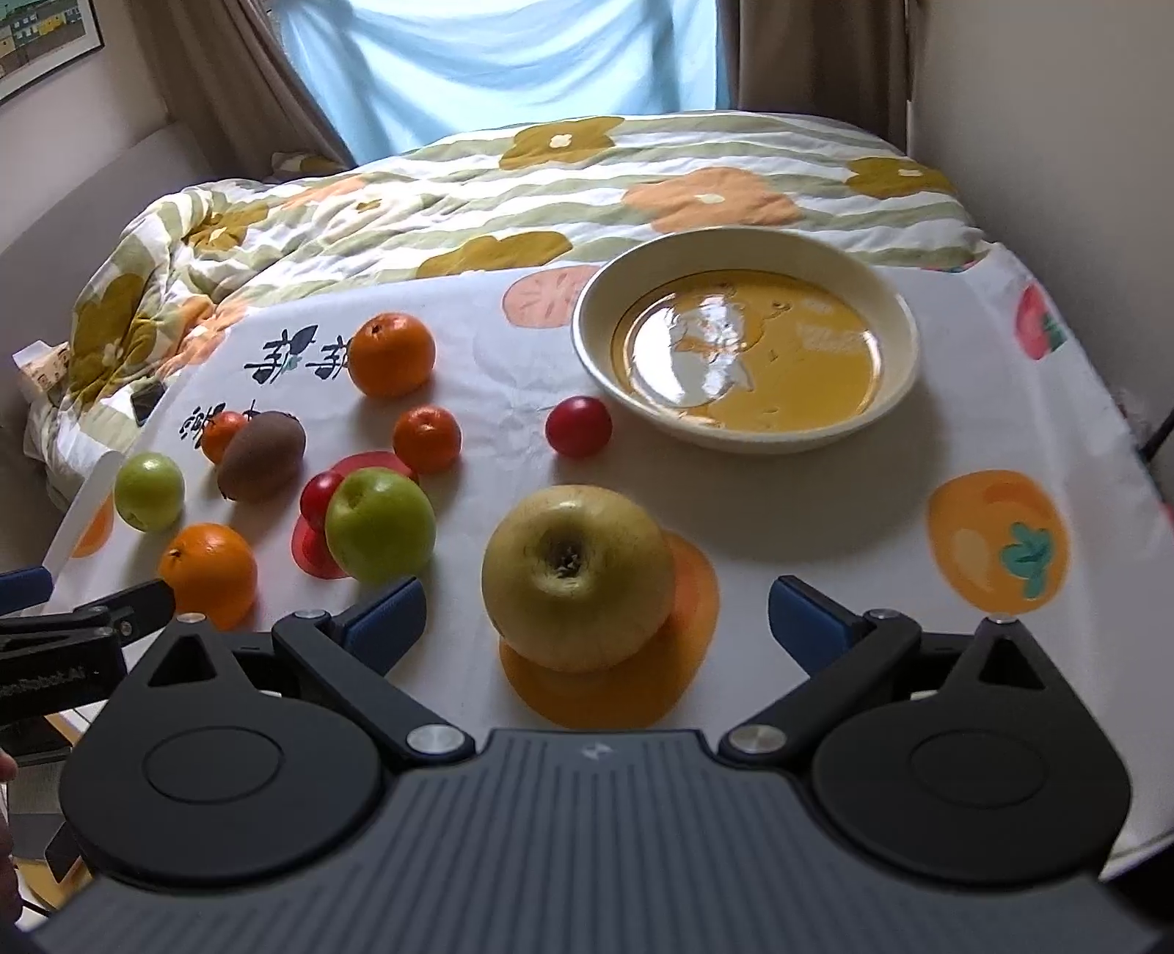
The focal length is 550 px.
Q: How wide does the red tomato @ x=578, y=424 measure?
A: approximately 35 millimeters
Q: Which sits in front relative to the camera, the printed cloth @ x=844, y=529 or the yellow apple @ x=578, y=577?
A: the yellow apple
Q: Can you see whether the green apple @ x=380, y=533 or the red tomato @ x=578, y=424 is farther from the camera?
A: the red tomato
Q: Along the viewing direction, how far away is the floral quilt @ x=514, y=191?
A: approximately 967 millimeters
